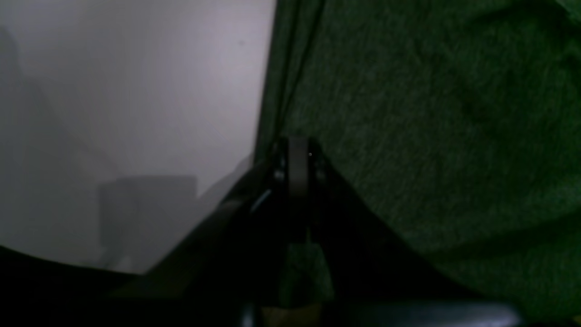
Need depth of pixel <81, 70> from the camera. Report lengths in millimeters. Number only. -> 112
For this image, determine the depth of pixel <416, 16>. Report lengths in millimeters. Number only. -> 113
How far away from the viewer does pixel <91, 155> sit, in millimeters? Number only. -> 114
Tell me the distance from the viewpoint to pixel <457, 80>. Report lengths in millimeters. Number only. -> 117
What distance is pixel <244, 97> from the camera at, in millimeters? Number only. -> 114
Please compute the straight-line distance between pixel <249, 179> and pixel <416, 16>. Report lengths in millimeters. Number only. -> 106
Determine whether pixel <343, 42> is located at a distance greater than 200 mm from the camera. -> no
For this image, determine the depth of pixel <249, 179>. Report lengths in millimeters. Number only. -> 90
